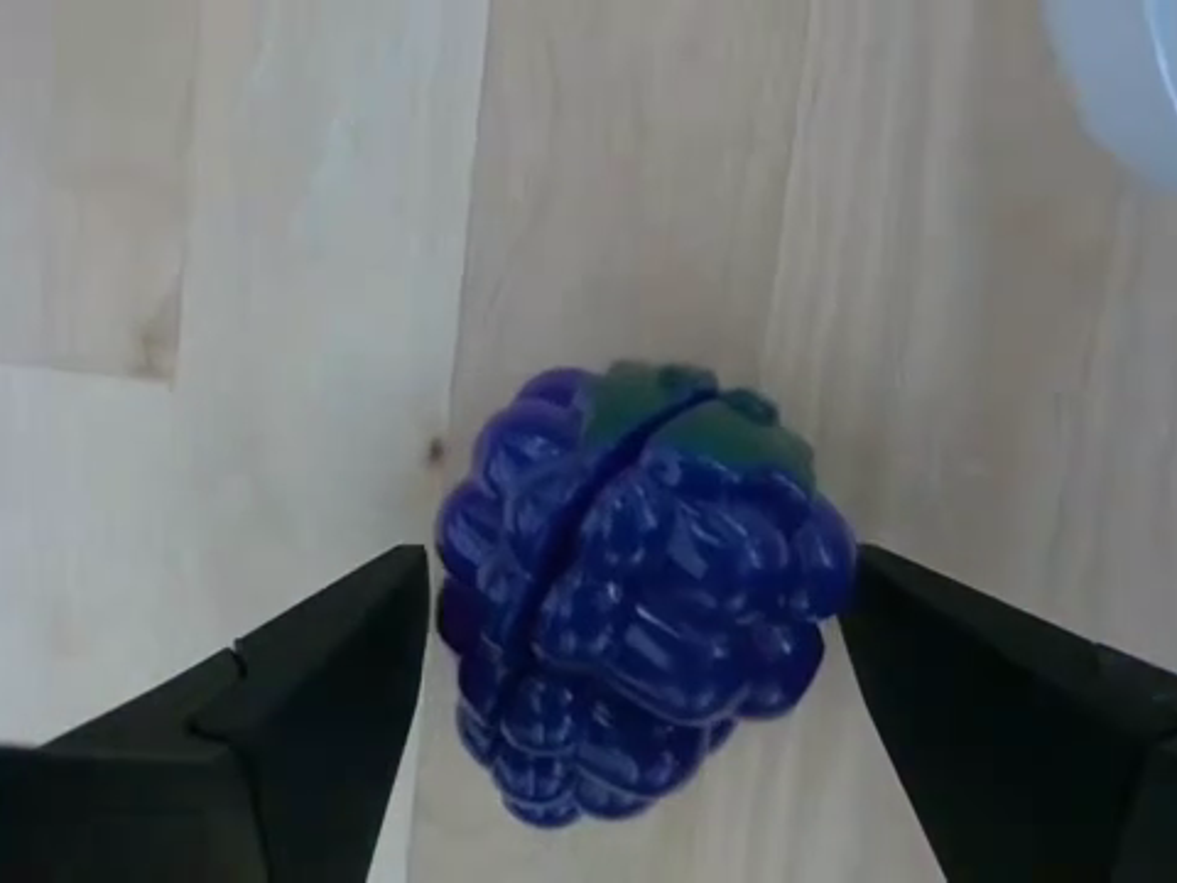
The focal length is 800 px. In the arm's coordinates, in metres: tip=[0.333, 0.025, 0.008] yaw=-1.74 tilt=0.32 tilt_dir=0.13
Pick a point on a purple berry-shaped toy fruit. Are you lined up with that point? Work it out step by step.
Purple berry-shaped toy fruit: pixel (633, 589)
Going straight down, the gripper lands at: (641, 586)
Offset right in the picture: about -0.001 m
Offset up in the picture: about 0.005 m
Picture right, in the arm's axes = (cos(yaw), sin(yaw)) = (cos(-1.74), sin(-1.74)) = (-0.168, -0.986)
Picture up, in the arm's axes = (-sin(yaw), cos(yaw)) = (0.986, -0.168)
Move = offset right * picture right + offset up * picture up = -0.001 * (-0.168, -0.986) + 0.005 * (0.986, -0.168) = (0.005, 0.000) m
Target = tip + move = (0.333, 0.025) + (0.005, 0.000) = (0.338, 0.025) m
Length of the move = sqrt(0.005^2 + 0.000^2) = 0.005 m
Lined up (within 0.02 m)? 0.005 < 0.02, so yes
